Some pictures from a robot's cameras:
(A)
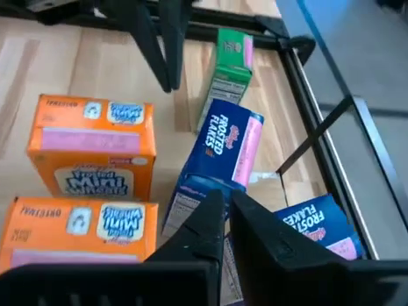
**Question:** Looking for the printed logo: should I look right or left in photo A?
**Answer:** left

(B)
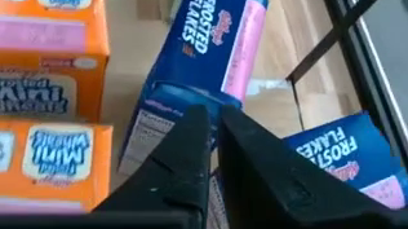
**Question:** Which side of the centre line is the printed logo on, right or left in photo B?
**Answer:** left

